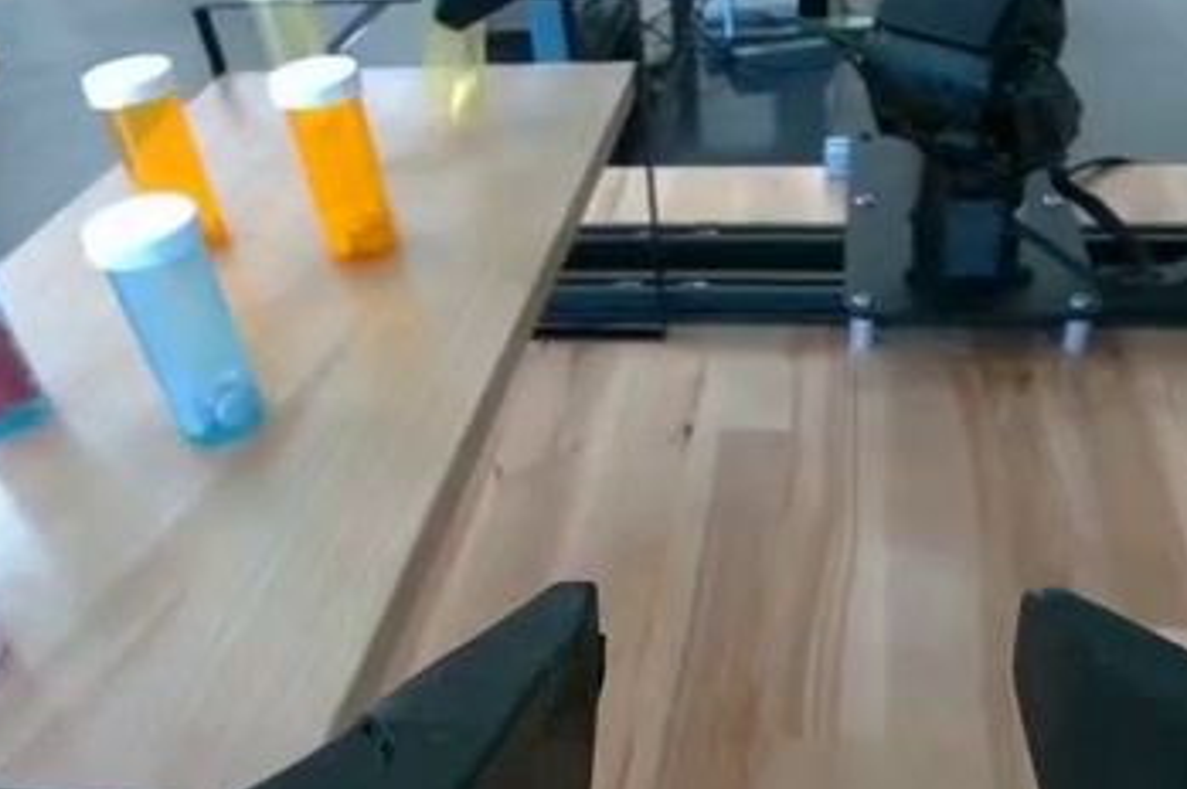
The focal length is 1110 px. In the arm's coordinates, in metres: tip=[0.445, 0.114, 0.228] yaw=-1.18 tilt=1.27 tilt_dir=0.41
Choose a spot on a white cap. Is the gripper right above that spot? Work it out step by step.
White cap: pixel (134, 79)
Where the gripper would land: below the picture
Gap right in the picture ≈ -0.197 m
Gap up in the picture ≈ 0.265 m
Picture right, in the arm's axes = (cos(yaw), sin(yaw)) = (cos(-1.18), sin(-1.18)) = (0.381, -0.925)
Picture up, in the arm's axes = (-sin(yaw), cos(yaw)) = (0.925, 0.381)
Move = gap right * picture right + gap up * picture up = -0.197 * (0.381, -0.925) + 0.265 * (0.925, 0.381) = (0.170, 0.283) m
Target = tip + move = (0.445, 0.114) + (0.170, 0.283) = (0.615, 0.397) m
Distance to move = sqrt(0.170^2 + 0.283^2) = 0.330 m
Lined up (within 0.02 m)? 0.330 >= 0.02, so no
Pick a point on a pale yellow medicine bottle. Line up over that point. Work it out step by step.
Pale yellow medicine bottle: pixel (454, 76)
Where the gripper would land: below the picture
Gap right in the picture ≈ -0.136 m
Gap up in the picture ≈ 0.407 m
Picture right, in the arm's axes = (cos(yaw), sin(yaw)) = (cos(-1.18), sin(-1.18)) = (0.381, -0.925)
Picture up, in the arm's axes = (-sin(yaw), cos(yaw)) = (0.925, 0.381)
Move = gap right * picture right + gap up * picture up = -0.136 * (0.381, -0.925) + 0.407 * (0.925, 0.381) = (0.325, 0.281) m
Target = tip + move = (0.445, 0.114) + (0.325, 0.281) = (0.770, 0.395) m
Distance to move = sqrt(0.325^2 + 0.281^2) = 0.430 m
Already lined up (within 0.02 m)? 0.430 >= 0.02, so no
